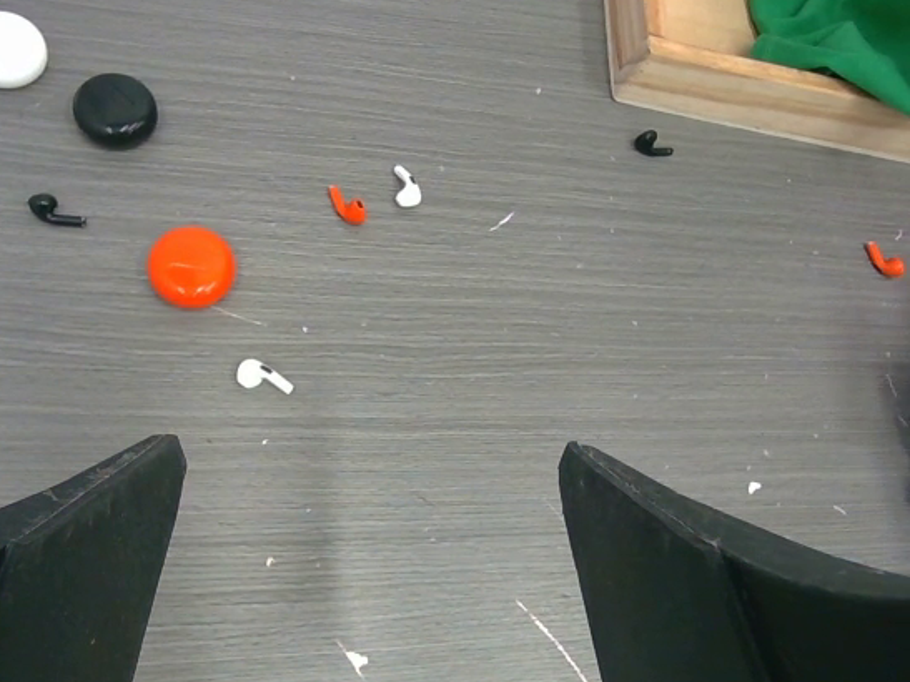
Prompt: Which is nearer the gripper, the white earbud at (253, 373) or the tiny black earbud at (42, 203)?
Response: white earbud

